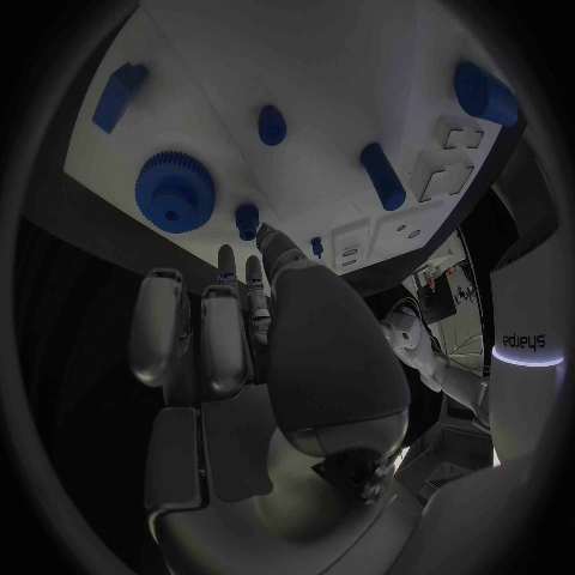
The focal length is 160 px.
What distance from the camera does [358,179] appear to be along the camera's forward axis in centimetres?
10.9

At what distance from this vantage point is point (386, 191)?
3.06 inches

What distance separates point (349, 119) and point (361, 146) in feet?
0.069

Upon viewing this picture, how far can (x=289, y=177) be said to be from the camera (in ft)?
0.338

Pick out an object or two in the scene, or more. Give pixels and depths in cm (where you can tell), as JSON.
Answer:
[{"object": "blue gear", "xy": [175, 187], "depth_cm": 8.3}, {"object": "blue block", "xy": [119, 95]}, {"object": "small blue peg", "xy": [248, 218], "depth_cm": 13.4}]

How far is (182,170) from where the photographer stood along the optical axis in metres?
0.079

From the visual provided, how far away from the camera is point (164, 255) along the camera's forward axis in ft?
0.549

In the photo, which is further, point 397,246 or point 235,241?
point 397,246

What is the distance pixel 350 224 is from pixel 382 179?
0.359 feet

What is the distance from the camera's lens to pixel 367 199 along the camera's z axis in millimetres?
151

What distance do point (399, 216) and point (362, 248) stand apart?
0.070m

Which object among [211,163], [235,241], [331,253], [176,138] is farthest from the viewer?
[331,253]

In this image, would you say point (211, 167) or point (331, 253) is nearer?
point (211, 167)

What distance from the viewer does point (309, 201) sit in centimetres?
12.6

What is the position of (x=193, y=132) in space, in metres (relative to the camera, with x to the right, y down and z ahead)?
(-0.055, -0.075, 0.070)

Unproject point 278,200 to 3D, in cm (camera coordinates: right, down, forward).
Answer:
(-0.4, -5.5, 12.0)

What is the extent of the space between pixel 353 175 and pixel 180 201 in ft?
0.415

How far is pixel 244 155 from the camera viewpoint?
82mm
